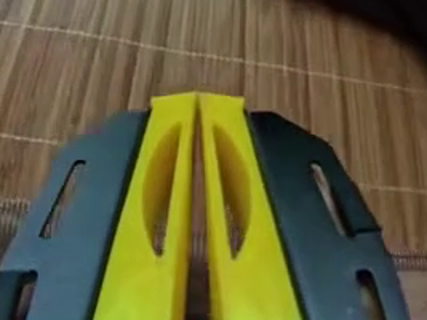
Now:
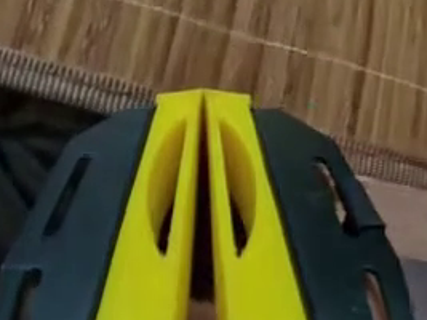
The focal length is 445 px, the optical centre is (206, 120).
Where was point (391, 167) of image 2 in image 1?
hidden
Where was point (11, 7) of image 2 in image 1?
out of view
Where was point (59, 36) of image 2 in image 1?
out of view
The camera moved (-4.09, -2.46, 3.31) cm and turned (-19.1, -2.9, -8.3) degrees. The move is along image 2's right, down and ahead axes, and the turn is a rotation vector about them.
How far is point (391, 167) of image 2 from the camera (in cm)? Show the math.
Match in image 1: hidden, so can't triangulate
Depth by eye: about 19.0 cm
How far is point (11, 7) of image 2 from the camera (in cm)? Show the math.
Match in image 1: out of view, so can't triangulate
Depth by eye: about 16.9 cm
